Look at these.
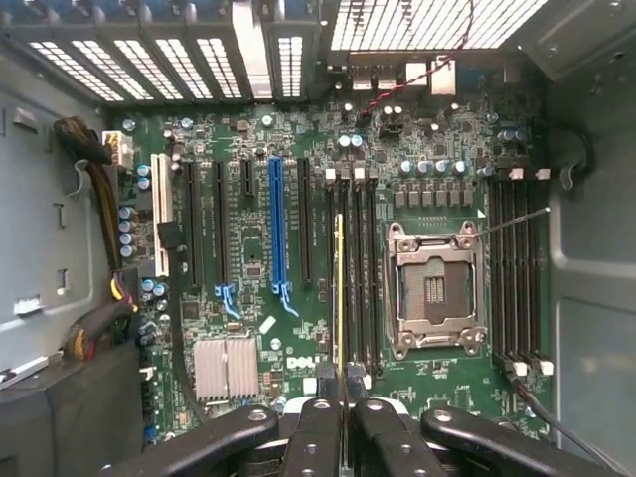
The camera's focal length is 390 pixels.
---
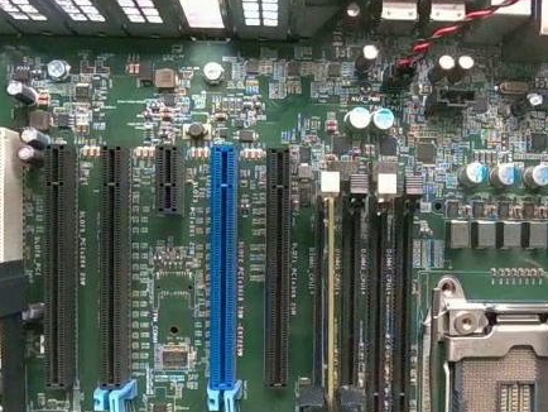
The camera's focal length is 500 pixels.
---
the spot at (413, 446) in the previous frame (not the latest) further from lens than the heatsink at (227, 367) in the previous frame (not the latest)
nope
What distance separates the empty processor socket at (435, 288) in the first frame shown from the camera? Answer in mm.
296 mm
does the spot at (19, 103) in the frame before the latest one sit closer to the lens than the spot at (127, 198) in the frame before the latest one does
yep
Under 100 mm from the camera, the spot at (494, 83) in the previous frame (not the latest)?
nope
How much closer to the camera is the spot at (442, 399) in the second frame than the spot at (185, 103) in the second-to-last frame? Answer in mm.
95 mm
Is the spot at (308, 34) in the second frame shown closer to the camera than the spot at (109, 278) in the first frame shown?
yep
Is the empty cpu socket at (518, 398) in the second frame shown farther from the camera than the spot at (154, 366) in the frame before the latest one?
nope
